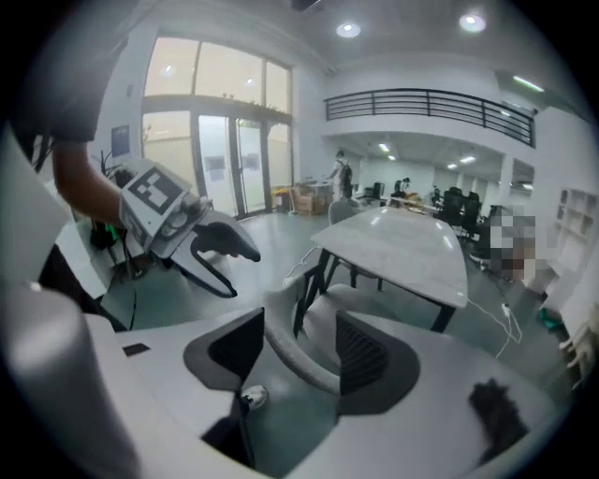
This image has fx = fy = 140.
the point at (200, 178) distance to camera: 7 feet
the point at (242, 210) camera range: 11 feet
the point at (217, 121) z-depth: 7 feet
